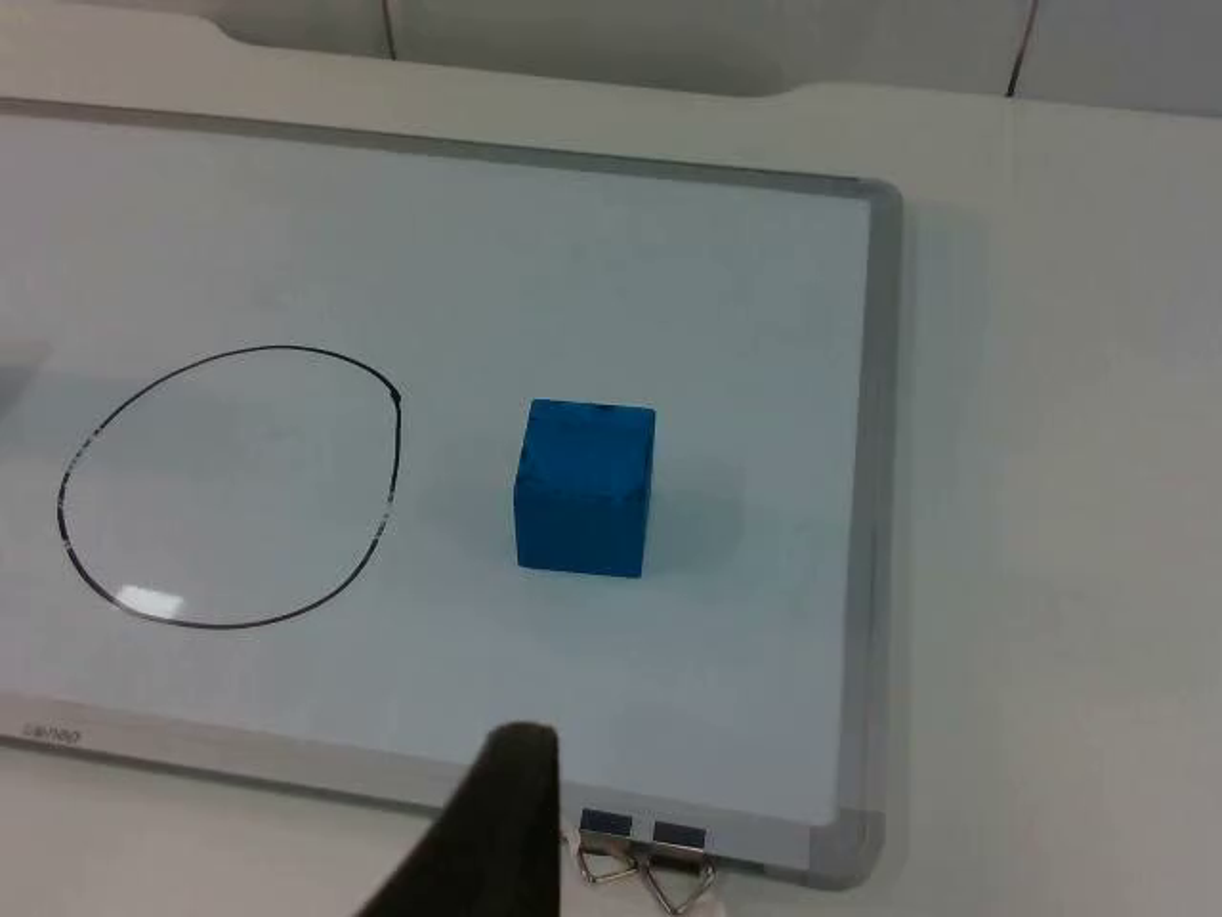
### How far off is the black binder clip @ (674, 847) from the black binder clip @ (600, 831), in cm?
about 2.5 centimetres

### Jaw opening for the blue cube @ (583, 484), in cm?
about 5.0 centimetres

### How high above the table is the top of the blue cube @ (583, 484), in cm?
about 5.7 centimetres

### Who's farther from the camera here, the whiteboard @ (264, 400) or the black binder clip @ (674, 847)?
the whiteboard

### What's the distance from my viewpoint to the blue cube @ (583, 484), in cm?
about 43.5 centimetres

